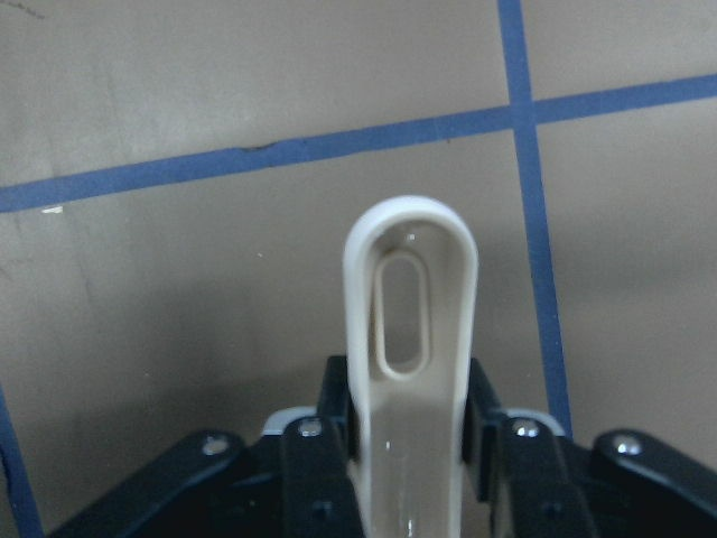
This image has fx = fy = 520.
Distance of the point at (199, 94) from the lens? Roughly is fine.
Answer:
~21 centimeters
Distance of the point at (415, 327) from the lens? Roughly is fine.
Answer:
~22 centimeters
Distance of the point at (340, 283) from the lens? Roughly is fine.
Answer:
~22 centimeters
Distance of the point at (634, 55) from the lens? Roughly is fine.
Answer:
~22 centimeters
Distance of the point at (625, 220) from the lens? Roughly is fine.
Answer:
~23 centimeters
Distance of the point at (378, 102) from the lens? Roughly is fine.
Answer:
~21 centimeters
